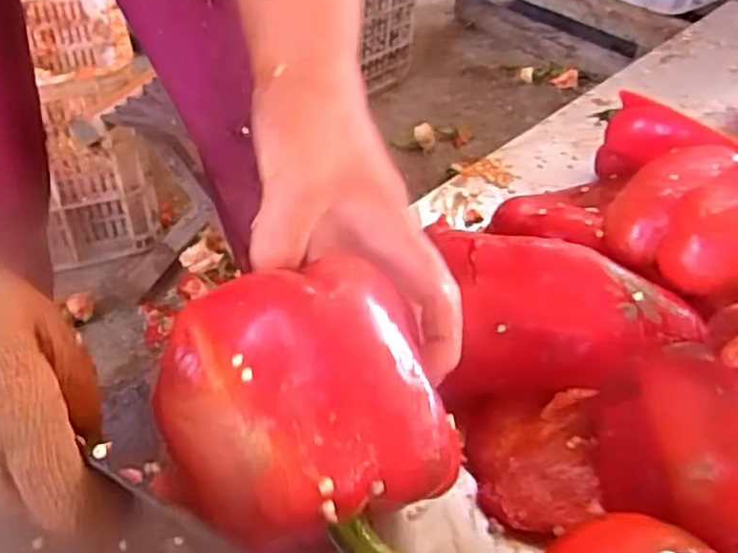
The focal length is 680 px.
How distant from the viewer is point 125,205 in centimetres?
94.4

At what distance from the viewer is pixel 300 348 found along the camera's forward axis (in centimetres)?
23.9

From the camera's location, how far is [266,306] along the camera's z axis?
0.243 m

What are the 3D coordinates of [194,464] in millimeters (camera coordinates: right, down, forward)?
(-69, 73, 267)

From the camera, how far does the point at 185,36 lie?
41.3 centimetres

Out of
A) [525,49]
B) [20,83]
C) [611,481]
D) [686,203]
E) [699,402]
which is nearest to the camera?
[699,402]

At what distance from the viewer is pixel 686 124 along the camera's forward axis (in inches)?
17.20

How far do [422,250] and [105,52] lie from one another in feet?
3.425

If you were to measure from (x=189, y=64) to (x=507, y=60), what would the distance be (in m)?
1.266

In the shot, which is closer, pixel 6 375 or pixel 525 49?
pixel 6 375

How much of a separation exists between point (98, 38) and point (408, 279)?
1040 mm

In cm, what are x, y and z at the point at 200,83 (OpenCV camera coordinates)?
(-11.5, -13.2, 44.3)

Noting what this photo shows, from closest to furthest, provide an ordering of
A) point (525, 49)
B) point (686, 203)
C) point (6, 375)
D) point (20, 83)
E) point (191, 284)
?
point (6, 375)
point (686, 203)
point (20, 83)
point (191, 284)
point (525, 49)

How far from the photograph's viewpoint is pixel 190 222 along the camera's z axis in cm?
92.3

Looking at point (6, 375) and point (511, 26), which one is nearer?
point (6, 375)

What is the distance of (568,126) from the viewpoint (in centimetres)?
58.0

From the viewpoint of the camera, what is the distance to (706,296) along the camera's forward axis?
35.8 centimetres

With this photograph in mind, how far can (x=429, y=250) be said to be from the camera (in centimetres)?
28.8

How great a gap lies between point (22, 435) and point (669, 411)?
249mm

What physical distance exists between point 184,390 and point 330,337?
69 millimetres

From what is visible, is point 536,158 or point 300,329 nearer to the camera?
point 300,329

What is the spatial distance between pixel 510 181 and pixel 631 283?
190 millimetres

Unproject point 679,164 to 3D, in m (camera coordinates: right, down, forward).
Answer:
(0.177, -0.066, 0.403)
